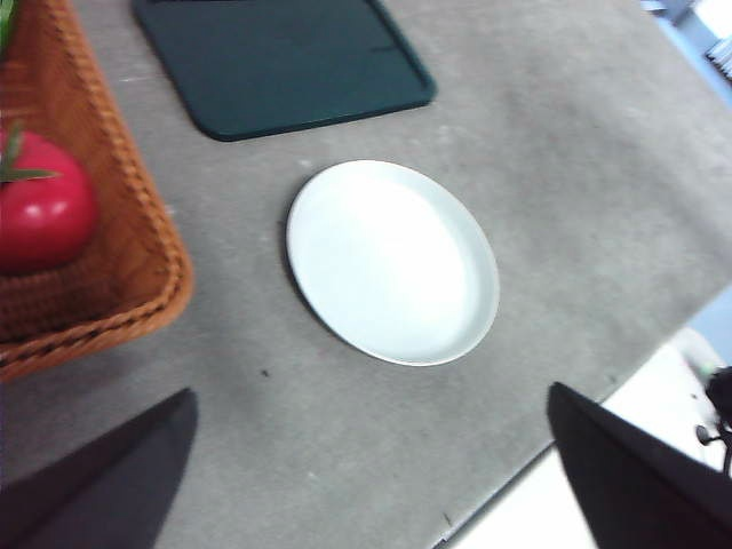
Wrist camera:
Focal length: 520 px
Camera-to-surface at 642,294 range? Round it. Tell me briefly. The depth is 56 centimetres.
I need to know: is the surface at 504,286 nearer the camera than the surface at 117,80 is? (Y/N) N
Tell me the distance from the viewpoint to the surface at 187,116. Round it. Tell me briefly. Roughly 42 centimetres from the viewpoint.
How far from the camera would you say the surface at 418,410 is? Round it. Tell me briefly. That's 39 centimetres.
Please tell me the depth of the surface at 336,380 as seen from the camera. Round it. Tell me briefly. The surface at 336,380 sits about 37 centimetres away.
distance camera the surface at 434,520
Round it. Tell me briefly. The surface at 434,520 sits about 36 centimetres away.
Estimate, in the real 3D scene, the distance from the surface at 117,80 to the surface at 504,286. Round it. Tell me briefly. It comes to 37 centimetres.
